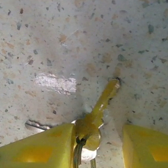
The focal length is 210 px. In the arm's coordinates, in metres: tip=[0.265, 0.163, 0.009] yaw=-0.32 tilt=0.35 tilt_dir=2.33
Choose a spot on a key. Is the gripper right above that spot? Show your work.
Key: pixel (102, 95)
Spot straight below the gripper: (98, 133)
Error right in the image: about 0.001 m
Error up in the image: about 0.018 m
Image right, in the arm's axes = (cos(yaw), sin(yaw)) = (cos(-0.32), sin(-0.32)) = (0.949, -0.315)
Image up, in the arm's axes = (-sin(yaw), cos(yaw)) = (0.315, 0.949)
Move = error right * image right + error up * image up = 0.001 * (0.949, -0.315) + 0.018 * (0.315, 0.949) = (0.007, 0.017) m
Goal = tip + move = (0.265, 0.163) + (0.007, 0.017) = (0.272, 0.180) m
Length of the move = sqrt(0.007^2 + 0.017^2) = 0.018 m
Lined up (within 0.02 m)? 0.018 < 0.02, so yes
